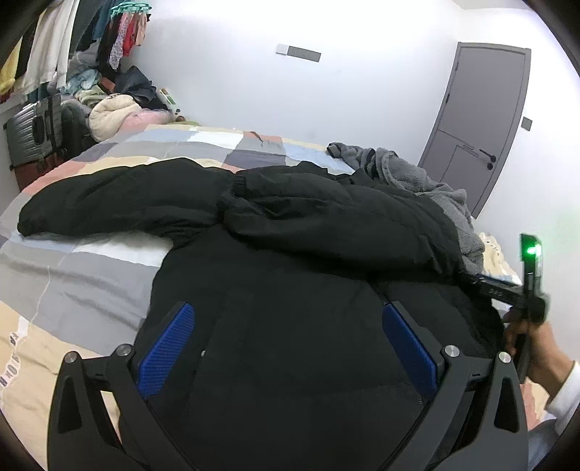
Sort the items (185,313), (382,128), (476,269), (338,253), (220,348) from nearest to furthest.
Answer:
(185,313) → (220,348) → (338,253) → (476,269) → (382,128)

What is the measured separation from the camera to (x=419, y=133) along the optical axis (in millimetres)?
1624

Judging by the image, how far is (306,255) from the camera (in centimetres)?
28.8

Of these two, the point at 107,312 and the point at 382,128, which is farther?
the point at 382,128

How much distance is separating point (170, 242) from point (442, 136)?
2.141m

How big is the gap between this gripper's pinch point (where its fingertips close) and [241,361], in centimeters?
8.6

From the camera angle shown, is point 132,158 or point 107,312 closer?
point 107,312

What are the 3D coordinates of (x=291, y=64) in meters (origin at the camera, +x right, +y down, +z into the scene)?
(0.034, -1.307, 1.299)

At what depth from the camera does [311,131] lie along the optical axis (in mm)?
1662

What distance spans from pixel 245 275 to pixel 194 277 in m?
0.060

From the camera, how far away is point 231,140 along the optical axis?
73.1 cm

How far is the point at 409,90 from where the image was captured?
54.07 inches

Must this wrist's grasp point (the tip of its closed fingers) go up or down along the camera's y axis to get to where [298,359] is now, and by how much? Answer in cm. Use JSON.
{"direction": "down", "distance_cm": 7.0}

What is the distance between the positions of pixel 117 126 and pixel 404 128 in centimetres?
226.9

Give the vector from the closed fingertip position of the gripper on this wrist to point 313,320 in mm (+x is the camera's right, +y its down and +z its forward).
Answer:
(26, 47, 83)

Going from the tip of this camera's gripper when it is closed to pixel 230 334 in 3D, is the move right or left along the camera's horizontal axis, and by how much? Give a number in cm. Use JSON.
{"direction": "left", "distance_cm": 5.2}

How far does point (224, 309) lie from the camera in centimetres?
20.8

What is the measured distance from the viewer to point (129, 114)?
3.501 ft

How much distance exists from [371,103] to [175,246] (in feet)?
6.073

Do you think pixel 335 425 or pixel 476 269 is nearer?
pixel 335 425

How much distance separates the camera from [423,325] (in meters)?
0.226

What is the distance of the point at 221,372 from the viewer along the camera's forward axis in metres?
0.154

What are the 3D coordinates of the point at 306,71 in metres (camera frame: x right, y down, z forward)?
(0.146, -1.267, 1.338)

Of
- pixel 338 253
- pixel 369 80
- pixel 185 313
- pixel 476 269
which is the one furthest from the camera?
pixel 369 80

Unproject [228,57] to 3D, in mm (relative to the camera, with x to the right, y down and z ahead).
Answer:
(-443, -1366, 1222)

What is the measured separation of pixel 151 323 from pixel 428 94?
7.450 feet

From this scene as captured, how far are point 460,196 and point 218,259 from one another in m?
0.720
